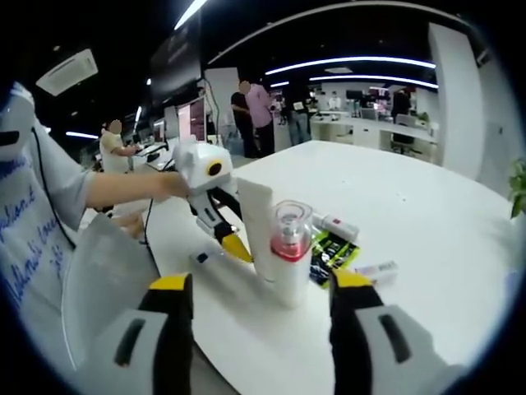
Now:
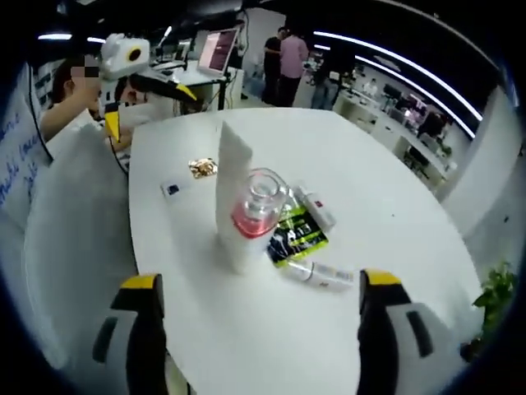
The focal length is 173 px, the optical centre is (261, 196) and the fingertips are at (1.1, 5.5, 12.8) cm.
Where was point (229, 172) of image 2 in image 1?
[256, 216]
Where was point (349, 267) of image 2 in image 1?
[387, 258]
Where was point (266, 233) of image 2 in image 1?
[306, 253]
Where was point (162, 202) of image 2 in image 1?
[195, 271]
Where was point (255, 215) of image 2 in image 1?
[291, 239]
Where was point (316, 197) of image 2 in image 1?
[332, 217]
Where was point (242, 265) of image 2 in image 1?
[292, 295]
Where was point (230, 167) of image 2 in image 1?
[256, 211]
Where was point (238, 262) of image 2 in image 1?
[288, 295]
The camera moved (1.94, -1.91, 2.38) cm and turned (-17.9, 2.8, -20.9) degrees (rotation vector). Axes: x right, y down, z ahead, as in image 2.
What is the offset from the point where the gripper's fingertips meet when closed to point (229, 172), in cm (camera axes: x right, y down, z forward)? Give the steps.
Same point in image 1: (256, 216)
Lens distortion: small
Without the rotation = (256, 216) rotated by (17.9, -2.8, 20.9) degrees = (251, 158)
Shift in x = 251 - 229 = 22 px
Pixels from centre = 251 - 261 = -10 px
Depth = (focal length * move right - pixels from centre * move ahead) / shift = (173 * 1.94 - (-10) * 2.38) / 22 = (335.62 - (-23.8)) / 22 = 359.42 / 22 = 16.3 cm
Right of the camera = (x - centre x) * depth / focal length = (229 - 261) * 16.3 / 173 = -3.0 cm
Down from the camera = (y - centre y) * depth / focal length = (172 - 196) * 16.3 / 173 = -2.3 cm
From the fingertips = (right, down, depth) - fingertips = (-3.0, -2.3, 16.3) - (1.1, 5.5, 12.8) = (-4.1, -7.8, 3.5) cm
Would the fingertips close on that exact spot? no
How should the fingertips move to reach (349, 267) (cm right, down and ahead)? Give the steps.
Same point in image 1: (387, 258)
Lens distortion: too large to triangulate
Depth ~ 27.2 cm
Right of the camera ~ 16.3 cm
Down from the camera ~ 13.2 cm
From the fingertips = (right, down, depth) - fingertips = (16.3, 13.2, 27.2) - (1.1, 5.5, 12.8) = (15.2, 7.7, 14.4) cm
Would the fingertips close on that exact spot? no
